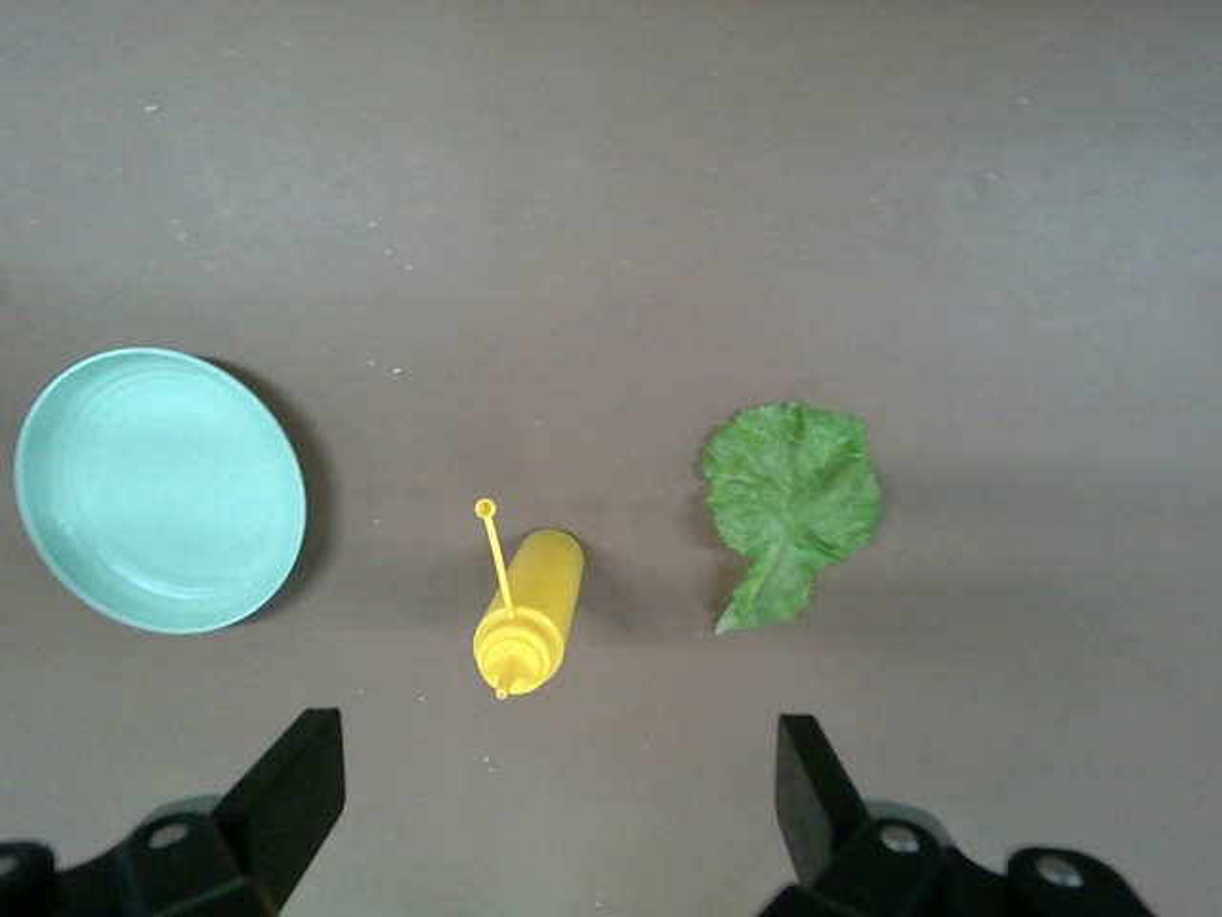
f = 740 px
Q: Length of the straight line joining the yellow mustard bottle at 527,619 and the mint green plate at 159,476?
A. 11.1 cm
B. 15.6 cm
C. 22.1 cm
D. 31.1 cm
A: D
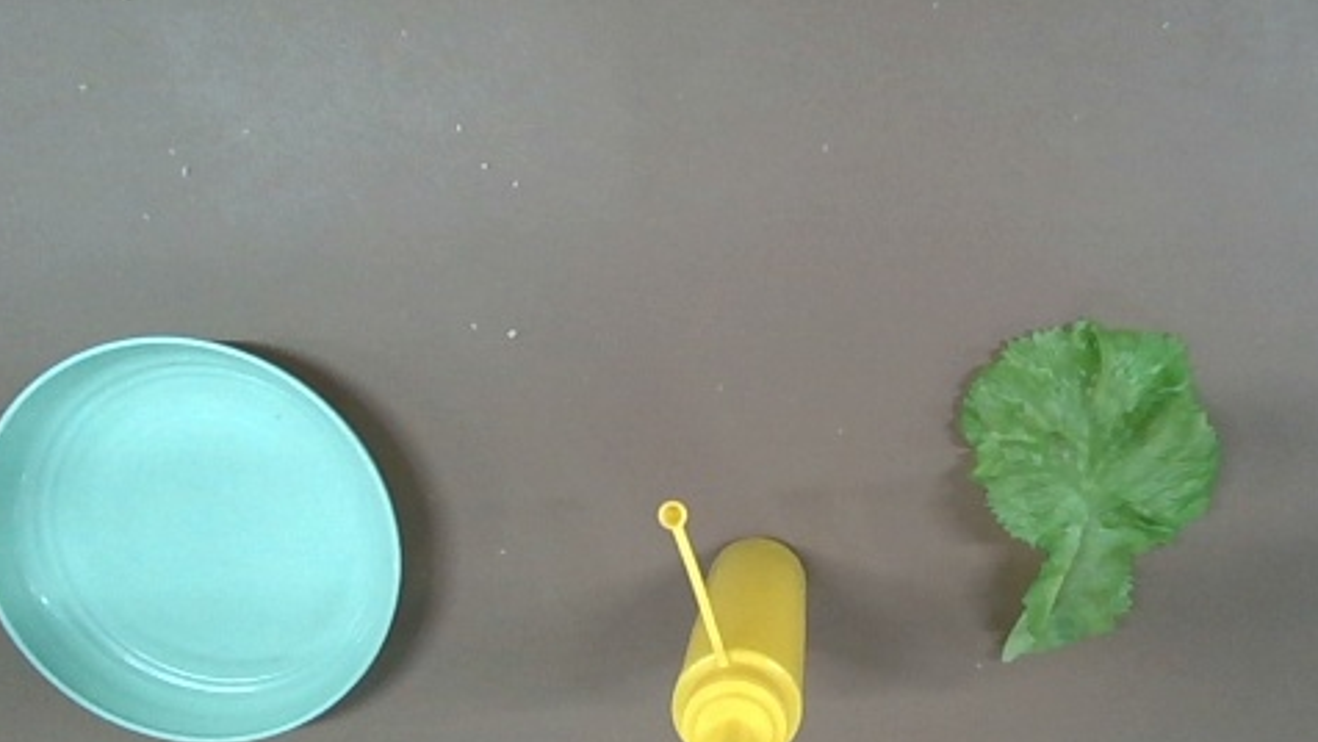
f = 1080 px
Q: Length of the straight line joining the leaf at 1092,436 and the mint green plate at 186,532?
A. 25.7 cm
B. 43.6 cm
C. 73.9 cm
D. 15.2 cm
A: B
